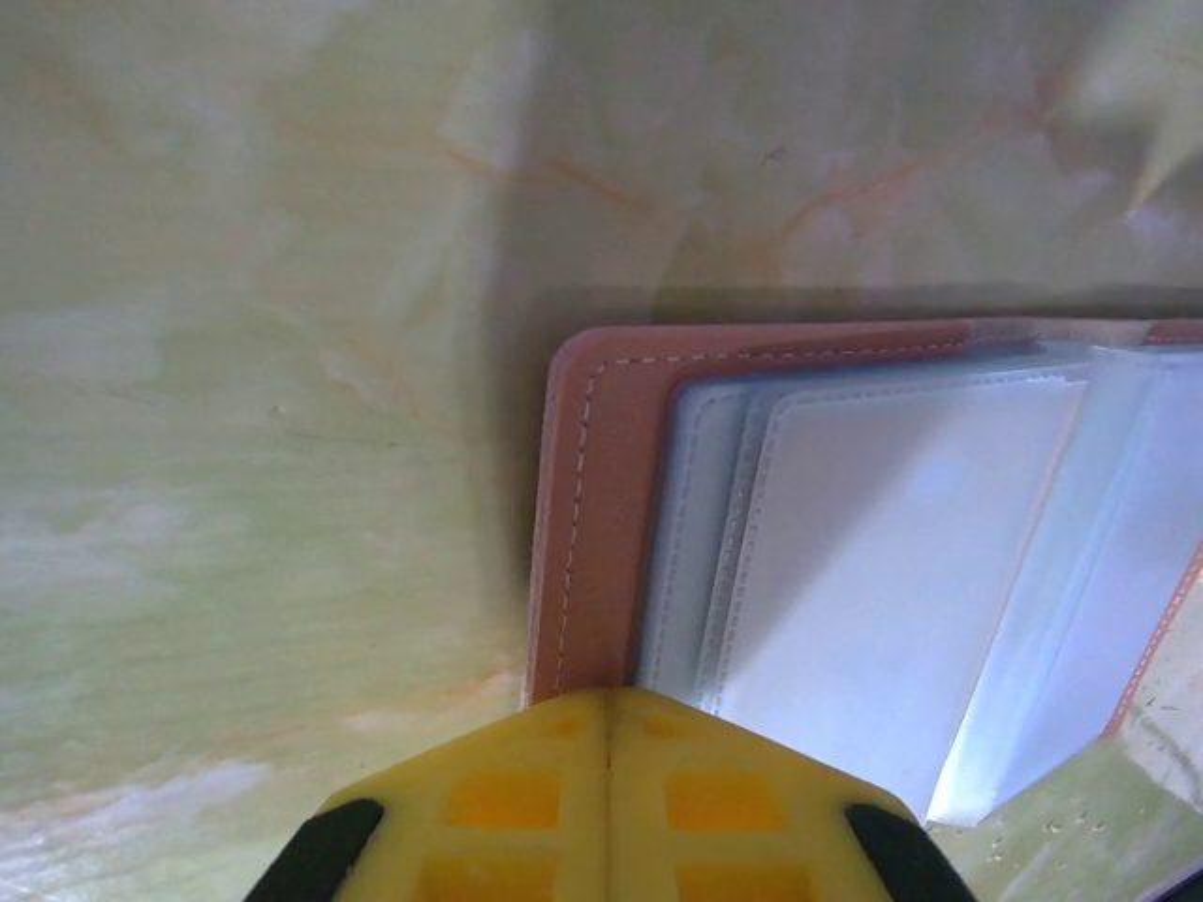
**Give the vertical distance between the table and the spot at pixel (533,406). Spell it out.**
Zero centimetres.

